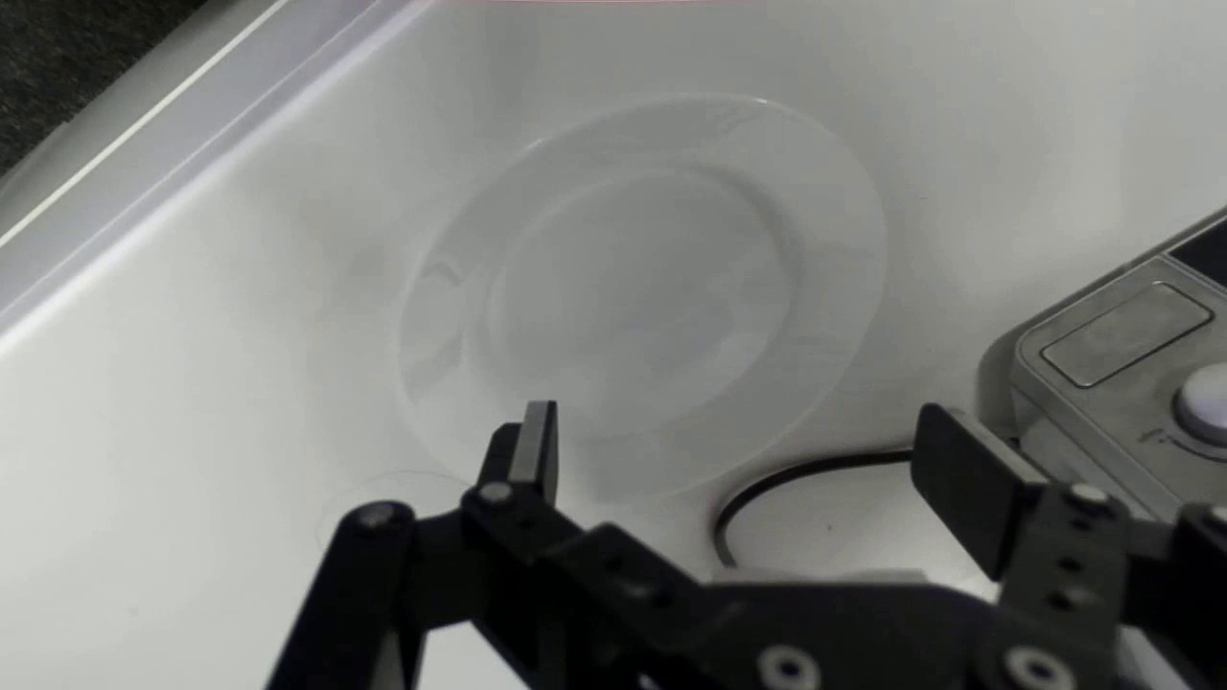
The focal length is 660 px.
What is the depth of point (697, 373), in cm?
28.7
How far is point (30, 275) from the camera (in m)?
0.19
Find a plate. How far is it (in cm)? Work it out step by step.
Pixel: (638, 287)
Opposite edges: (404, 401), (882, 202)
Span in the image = √((882 - 404)² + (401 - 202)²) = 518 px
Actual span ≈ 19.9 cm
Depth = focal length × actual span / span in the image = 660 × 19.9 / 518 = 25.4 cm
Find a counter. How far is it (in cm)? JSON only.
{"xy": [968, 126], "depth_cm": 24.2}
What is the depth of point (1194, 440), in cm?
25.4
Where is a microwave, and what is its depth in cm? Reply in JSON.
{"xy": [1122, 346], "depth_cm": 28.7}
